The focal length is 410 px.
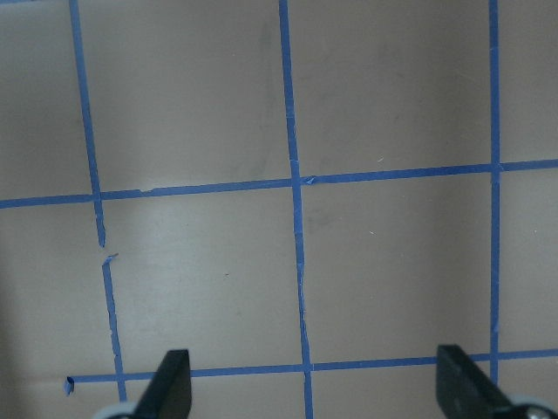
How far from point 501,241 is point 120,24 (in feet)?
1.703

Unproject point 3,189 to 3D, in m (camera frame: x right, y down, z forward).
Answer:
(-0.341, -0.026, 0.496)

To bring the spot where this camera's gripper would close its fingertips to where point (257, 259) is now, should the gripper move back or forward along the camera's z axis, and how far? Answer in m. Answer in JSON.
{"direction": "forward", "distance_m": 0.340}

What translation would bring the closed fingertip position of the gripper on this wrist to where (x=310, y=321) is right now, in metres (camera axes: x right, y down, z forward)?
(0.026, 0.082, 0.349)

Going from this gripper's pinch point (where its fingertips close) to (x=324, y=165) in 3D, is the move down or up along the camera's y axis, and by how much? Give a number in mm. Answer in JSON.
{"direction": "up", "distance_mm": 112}

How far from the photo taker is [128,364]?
1.716 feet

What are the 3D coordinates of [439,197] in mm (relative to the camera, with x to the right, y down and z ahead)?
(191, -16, 485)

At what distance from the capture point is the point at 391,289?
0.502 meters

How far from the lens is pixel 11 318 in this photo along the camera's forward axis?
519mm

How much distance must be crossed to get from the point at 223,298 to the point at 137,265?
11.5 cm

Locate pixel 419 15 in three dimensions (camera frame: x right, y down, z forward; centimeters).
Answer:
(15.8, -22.1, 45.6)

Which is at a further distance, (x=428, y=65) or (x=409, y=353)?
(x=409, y=353)

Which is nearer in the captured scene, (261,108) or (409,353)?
(261,108)

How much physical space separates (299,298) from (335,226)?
10.2 cm

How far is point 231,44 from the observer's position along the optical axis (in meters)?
0.466

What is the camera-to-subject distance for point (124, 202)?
1.622 ft

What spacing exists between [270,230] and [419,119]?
8.63 inches

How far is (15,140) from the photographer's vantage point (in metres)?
0.487

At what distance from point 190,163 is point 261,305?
197mm

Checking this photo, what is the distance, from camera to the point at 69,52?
0.471m

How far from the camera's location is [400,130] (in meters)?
0.475

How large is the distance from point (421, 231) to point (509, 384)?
233 millimetres

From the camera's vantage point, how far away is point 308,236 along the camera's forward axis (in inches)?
19.48

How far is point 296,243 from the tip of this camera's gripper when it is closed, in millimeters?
337
